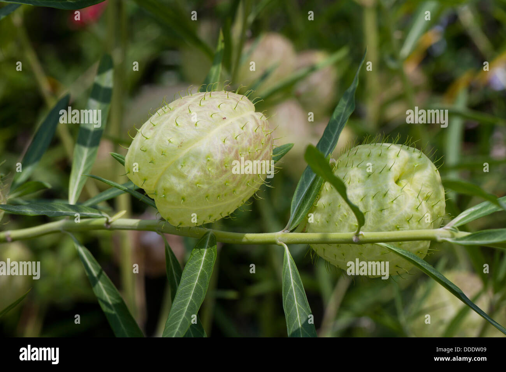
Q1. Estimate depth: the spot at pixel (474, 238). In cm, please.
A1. ~26.8 cm.

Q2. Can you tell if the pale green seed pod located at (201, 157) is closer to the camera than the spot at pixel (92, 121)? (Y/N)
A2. Y.

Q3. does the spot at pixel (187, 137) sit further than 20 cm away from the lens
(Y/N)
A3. Y.

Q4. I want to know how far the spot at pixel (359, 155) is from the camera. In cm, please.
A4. ~29.3 cm.

